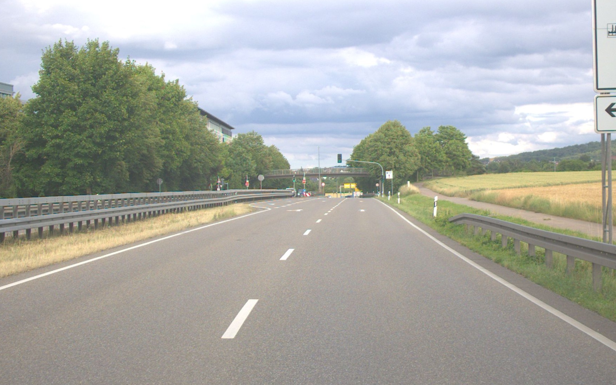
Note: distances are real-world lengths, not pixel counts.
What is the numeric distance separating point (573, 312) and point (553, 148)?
5.95m

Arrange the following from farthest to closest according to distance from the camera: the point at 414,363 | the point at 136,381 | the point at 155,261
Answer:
the point at 155,261, the point at 414,363, the point at 136,381

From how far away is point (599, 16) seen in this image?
21274mm

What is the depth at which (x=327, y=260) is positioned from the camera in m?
23.0

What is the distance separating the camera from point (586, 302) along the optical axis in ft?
50.4

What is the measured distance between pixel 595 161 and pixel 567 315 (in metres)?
6.48

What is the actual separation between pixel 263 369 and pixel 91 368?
4.53 feet

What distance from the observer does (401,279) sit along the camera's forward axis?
1877 cm

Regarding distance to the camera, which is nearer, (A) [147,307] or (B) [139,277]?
(A) [147,307]

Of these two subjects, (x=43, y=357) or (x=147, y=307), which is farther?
(x=147, y=307)

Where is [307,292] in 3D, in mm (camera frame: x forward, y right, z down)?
(16498, -11, 1346)

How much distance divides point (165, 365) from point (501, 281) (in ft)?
30.9

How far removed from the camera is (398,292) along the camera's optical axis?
16.5 m

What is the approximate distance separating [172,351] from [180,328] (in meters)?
1.47

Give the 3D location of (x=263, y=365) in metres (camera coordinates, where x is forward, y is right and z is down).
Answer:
(10.02, -0.37, 1.41)

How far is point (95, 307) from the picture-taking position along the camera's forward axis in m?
14.5

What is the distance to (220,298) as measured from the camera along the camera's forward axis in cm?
1569

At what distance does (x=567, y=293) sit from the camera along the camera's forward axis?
16.4 m

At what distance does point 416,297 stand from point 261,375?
662cm

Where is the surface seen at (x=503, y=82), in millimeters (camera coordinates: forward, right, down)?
(19796, 3183, -1781)

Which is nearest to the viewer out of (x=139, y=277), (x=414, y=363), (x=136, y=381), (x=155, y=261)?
(x=136, y=381)

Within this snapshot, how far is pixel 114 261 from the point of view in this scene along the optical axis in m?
22.1

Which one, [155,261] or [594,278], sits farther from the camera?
[155,261]
